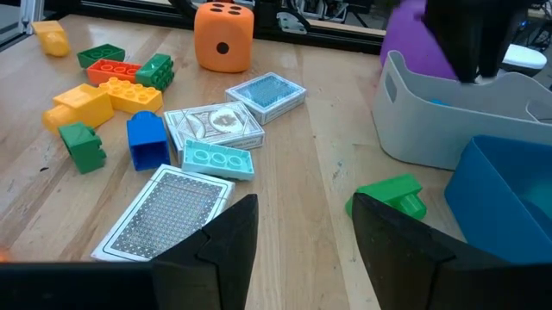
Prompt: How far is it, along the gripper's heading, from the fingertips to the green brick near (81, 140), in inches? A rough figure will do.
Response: 5 inches

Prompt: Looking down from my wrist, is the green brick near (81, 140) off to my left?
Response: yes

